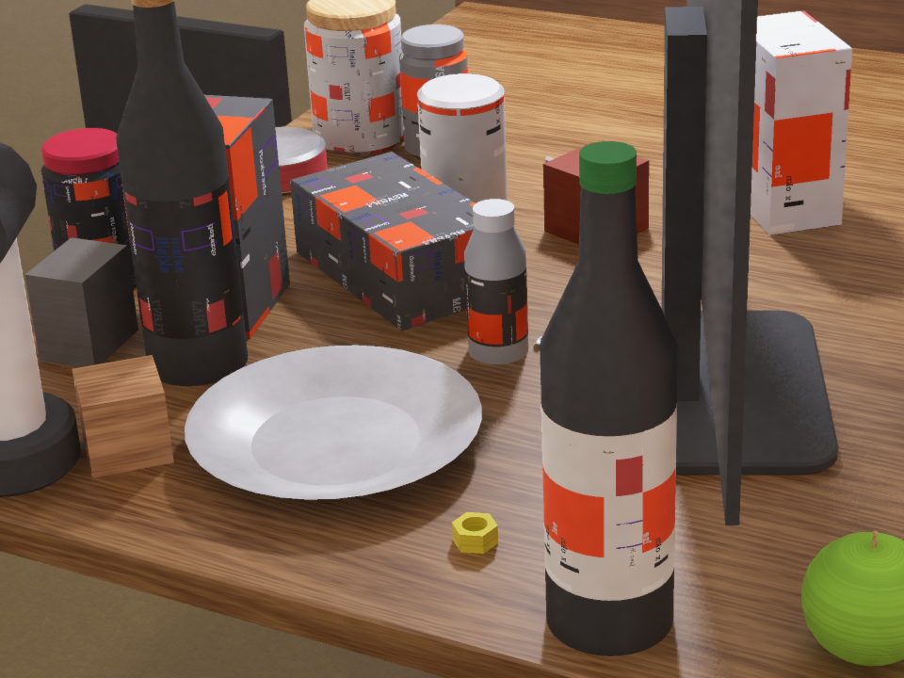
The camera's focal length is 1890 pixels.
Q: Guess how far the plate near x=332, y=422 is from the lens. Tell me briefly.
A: Roughly 1.34 m.
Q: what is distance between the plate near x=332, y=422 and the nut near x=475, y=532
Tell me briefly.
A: Best guess: 0.19 m.
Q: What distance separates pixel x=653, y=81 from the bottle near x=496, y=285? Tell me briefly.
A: About 0.60 m.
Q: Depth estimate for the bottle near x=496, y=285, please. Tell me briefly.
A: Approximately 1.38 m.
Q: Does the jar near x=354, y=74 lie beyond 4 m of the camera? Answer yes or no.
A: no
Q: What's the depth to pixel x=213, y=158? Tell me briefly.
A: Roughly 1.33 m from the viewpoint.
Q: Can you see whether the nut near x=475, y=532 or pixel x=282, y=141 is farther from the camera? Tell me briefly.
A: Pixel x=282, y=141 is deeper.
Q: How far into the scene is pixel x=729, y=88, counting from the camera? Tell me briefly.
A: I'd say 1.02 m.
